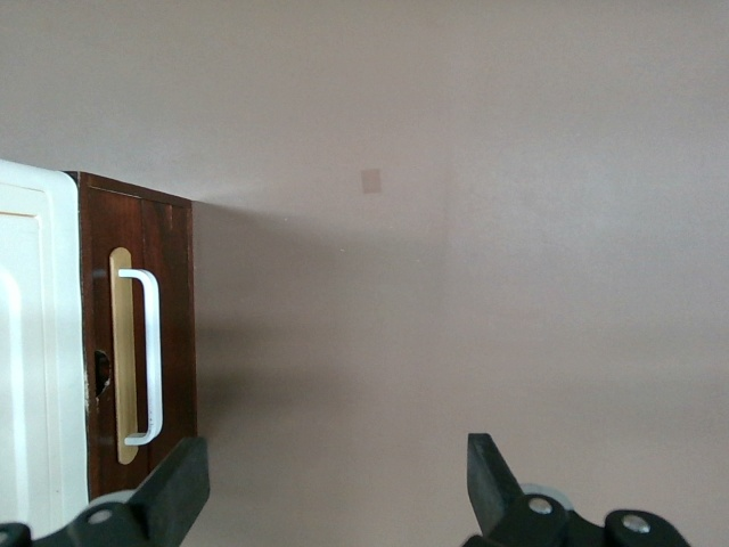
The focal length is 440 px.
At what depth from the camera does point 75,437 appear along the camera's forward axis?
357 millimetres

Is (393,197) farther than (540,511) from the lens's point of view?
Yes

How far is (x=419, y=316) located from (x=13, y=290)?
0.403 metres

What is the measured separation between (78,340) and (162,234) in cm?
16.8

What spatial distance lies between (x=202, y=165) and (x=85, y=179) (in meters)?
0.200

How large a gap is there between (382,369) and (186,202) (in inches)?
12.79

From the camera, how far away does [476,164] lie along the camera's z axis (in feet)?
1.766

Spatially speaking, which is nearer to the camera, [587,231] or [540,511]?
[540,511]

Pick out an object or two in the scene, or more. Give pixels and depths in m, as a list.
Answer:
- handle [154, 356]: 0.416 m

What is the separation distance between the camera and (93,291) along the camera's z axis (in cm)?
38.1

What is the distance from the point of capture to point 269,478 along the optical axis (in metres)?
0.588

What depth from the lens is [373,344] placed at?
56.4 cm

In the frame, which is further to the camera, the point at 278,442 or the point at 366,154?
the point at 278,442

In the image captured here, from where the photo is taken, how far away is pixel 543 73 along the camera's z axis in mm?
525

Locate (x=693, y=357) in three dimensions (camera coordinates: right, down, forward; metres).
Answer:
(0.401, 0.095, 0.541)

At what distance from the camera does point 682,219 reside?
0.529 m

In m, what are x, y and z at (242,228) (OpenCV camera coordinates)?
(-0.161, -0.065, 0.563)

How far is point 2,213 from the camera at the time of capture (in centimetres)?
29.5
